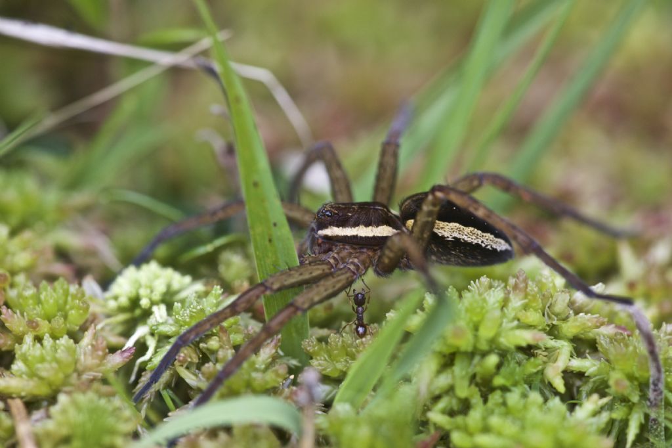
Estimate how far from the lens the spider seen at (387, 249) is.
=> 78 mm.
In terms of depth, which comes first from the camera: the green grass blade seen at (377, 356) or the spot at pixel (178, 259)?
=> The green grass blade seen at (377, 356).
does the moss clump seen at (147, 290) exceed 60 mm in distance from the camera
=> Yes.
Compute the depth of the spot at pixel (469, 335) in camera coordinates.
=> 68 mm.
